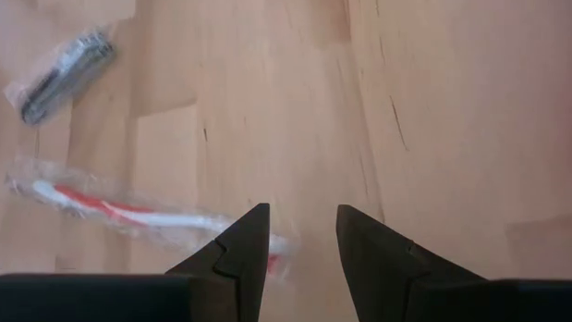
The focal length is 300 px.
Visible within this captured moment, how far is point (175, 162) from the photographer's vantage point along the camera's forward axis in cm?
16.7

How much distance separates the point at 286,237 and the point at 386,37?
114mm

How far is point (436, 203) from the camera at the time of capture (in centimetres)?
13.1

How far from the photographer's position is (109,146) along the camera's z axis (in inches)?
7.11

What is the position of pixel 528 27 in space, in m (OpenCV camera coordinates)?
(0.113, -0.062, 0.142)

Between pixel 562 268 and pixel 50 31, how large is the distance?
334 mm

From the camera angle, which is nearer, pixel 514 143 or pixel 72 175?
pixel 514 143

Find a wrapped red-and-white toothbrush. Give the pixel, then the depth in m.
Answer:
(126, 213), 0.160 m

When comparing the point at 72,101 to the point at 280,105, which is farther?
the point at 72,101

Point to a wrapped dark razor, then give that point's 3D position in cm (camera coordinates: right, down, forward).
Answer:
[62,70], at (-14.6, -5.9, 19.2)

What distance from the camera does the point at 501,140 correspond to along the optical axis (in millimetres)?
132

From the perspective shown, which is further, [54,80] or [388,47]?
[54,80]

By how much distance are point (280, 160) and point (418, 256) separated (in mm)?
94

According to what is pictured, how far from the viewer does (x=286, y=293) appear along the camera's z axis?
0.443ft

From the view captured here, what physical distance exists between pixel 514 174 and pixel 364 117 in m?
0.07

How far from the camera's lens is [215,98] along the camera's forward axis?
0.563ft

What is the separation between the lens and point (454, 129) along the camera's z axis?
0.14 m

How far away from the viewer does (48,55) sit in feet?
0.71

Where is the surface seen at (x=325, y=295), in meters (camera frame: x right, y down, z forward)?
(0.017, 0.059, 0.131)
